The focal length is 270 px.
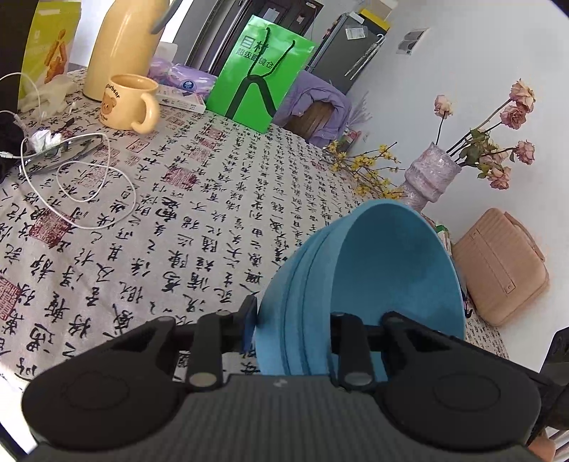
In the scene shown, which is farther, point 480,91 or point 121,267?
point 480,91

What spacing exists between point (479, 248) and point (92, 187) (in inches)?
34.72

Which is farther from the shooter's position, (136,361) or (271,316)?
(271,316)

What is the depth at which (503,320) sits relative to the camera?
0.500m

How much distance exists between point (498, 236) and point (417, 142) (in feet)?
3.286

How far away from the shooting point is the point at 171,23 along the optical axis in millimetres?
1833

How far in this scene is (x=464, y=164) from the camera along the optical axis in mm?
631

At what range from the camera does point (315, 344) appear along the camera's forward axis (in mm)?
89

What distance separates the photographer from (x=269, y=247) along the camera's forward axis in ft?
1.102

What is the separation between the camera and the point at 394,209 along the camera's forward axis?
0.170 metres

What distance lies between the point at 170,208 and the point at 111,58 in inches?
13.70

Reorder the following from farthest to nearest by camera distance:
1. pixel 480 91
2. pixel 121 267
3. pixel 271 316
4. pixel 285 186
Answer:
pixel 480 91
pixel 285 186
pixel 121 267
pixel 271 316

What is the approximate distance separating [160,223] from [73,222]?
99mm

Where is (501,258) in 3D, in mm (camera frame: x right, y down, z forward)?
(591, 57, 530)

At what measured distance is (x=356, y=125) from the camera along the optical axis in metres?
2.192

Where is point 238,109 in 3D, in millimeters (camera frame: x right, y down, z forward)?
(-105, -313, 592)

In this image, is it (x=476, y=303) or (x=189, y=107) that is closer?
(x=189, y=107)

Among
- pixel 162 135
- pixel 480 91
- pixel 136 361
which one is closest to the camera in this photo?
pixel 136 361

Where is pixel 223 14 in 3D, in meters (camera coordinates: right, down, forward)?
(-0.860, -3.279, 2.804)

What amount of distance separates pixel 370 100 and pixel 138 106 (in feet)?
7.615

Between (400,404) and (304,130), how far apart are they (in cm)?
130.1

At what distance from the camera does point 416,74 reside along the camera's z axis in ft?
5.032

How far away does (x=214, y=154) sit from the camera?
43.9 cm
